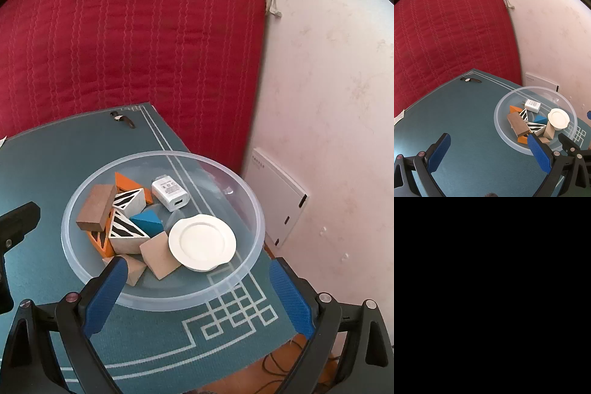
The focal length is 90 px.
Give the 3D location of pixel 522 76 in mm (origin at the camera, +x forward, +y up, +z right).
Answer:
(1065, 266, 356)

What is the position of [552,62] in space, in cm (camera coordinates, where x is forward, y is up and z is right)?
(63.9, 31.3, 50.7)

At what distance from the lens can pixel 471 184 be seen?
0.399 ft

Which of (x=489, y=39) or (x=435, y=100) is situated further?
(x=489, y=39)

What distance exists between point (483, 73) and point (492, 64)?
0.849ft

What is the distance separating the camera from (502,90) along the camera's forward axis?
0.36 meters

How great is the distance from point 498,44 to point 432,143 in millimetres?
809

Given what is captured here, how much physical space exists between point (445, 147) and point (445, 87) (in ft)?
1.71

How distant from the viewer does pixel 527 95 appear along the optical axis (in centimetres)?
29.2

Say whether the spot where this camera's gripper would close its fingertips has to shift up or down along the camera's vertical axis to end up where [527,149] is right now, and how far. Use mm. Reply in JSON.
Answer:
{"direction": "down", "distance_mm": 40}

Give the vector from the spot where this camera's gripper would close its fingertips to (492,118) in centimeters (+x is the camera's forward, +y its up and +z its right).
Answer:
(13.0, -1.0, 0.4)

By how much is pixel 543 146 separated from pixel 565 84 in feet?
2.63

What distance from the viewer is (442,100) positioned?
40.9cm

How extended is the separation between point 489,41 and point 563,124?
741 mm

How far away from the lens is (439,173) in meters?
0.14

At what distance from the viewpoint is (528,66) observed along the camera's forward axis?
0.91m

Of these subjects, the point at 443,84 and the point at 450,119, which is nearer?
the point at 450,119

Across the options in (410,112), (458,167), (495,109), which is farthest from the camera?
(410,112)

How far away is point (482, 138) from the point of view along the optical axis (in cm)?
20.9

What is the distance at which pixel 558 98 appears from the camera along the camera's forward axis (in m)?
0.24

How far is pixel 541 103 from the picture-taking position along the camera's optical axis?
10.25 inches

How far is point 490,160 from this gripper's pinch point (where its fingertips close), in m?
0.09

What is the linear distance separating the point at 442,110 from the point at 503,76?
65.8 centimetres

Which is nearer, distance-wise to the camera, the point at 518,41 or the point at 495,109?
the point at 495,109

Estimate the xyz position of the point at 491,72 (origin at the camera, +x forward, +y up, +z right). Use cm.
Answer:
(78.2, 22.1, -0.9)

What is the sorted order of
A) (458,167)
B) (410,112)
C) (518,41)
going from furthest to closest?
(518,41) → (410,112) → (458,167)

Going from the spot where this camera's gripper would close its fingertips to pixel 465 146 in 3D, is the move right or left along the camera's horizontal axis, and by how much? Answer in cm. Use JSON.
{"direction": "left", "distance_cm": 6.2}
